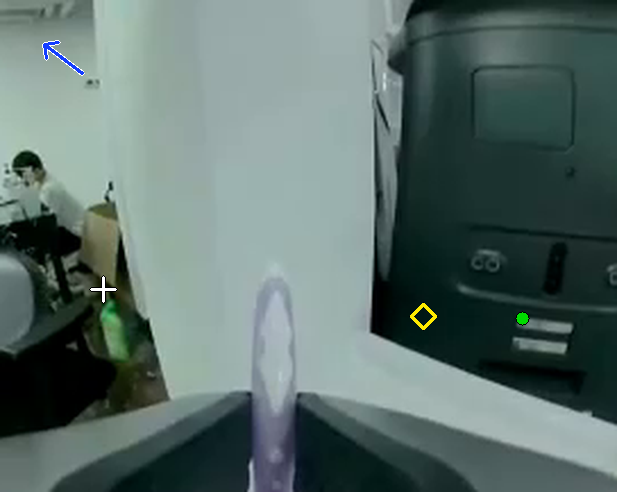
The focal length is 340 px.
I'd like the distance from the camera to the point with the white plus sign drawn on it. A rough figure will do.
about 143 centimetres
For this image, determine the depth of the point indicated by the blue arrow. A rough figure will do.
about 268 centimetres
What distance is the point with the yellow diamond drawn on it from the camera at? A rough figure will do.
about 64 centimetres
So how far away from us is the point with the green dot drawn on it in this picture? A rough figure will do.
about 55 centimetres
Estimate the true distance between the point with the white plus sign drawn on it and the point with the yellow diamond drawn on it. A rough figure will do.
about 141 centimetres
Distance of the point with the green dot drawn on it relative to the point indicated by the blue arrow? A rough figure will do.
about 442 centimetres
